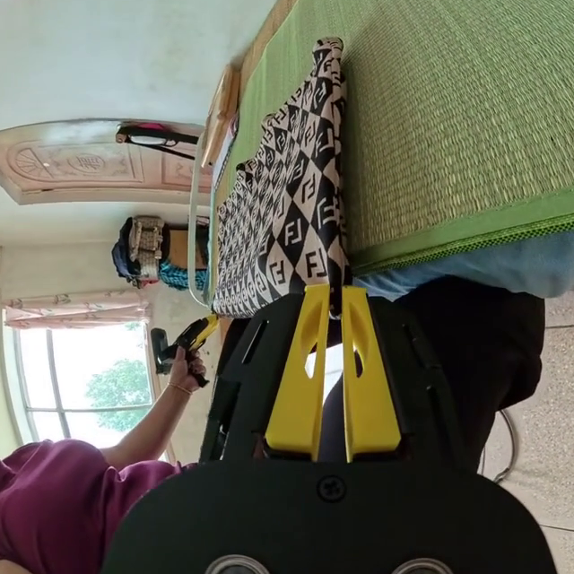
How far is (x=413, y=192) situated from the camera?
18.7cm

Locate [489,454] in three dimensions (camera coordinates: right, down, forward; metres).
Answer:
(0.644, 0.563, 0.545)

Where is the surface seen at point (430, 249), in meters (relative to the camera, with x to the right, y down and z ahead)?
(0.108, -0.030, 0.171)

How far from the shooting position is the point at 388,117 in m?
0.211

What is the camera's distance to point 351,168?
0.264 metres

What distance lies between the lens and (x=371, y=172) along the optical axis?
0.235 m

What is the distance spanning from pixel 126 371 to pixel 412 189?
3966 mm

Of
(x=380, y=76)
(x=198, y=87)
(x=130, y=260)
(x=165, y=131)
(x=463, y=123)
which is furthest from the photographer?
(x=130, y=260)

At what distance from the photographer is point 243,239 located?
0.537 m

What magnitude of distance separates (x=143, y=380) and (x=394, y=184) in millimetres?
3965

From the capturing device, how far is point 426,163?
173mm

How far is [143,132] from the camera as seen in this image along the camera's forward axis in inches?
50.35

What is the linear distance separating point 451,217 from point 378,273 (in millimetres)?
93

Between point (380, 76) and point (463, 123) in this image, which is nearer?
point (463, 123)

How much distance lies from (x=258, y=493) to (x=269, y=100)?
2.471ft

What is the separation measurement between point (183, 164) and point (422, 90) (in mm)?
2101

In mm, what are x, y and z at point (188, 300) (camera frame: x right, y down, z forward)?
(-1344, 167, 3373)

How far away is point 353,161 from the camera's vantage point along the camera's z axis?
26.0cm

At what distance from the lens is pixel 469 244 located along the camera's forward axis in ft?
0.460

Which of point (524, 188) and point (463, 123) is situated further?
point (463, 123)

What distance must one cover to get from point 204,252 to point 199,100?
1.755 m

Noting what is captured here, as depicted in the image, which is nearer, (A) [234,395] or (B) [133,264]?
(A) [234,395]

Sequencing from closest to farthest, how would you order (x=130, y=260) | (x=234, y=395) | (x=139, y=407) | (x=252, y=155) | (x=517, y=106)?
(x=234, y=395)
(x=517, y=106)
(x=252, y=155)
(x=130, y=260)
(x=139, y=407)
